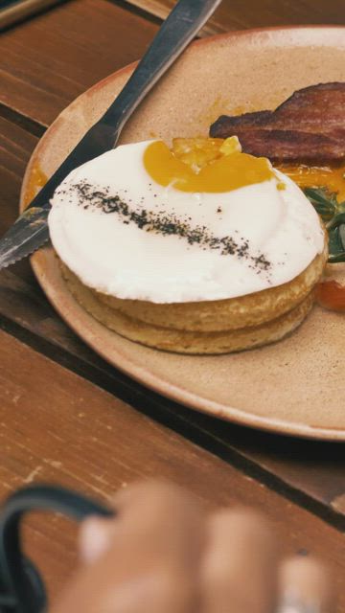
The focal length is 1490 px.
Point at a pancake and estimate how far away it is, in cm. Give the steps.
Pixel: (188, 245)
Edge pixels: (50, 215), (320, 274)
Span in pixels = sqrt((320 - 50)^2 + (274 - 215)^2) = 276 px
Actual span ≈ 10.1 cm
Depth = focal length * actual span / span in pixels = 1490 * 10.1 / 276 = 54.5 cm
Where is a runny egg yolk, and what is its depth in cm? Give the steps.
Pixel: (209, 173)
Edge pixels: (145, 167), (274, 175)
Span in pixels = sqrt((274 - 145)^2 + (175 - 167)^2) = 129 px
Actual span ≈ 4.9 cm
Depth = focal length * actual span / span in pixels = 1490 * 4.9 / 129 = 56.6 cm
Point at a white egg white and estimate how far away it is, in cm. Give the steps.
Pixel: (172, 254)
Edge pixels: (50, 223), (322, 246)
Span in pixels = sqrt((322 - 50)^2 + (246 - 223)^2) = 273 px
Actual span ≈ 10.0 cm
Depth = focal length * actual span / span in pixels = 1490 * 10.0 / 273 = 54.6 cm
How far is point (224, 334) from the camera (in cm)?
53.7
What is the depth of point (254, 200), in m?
0.557
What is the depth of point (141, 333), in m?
0.537
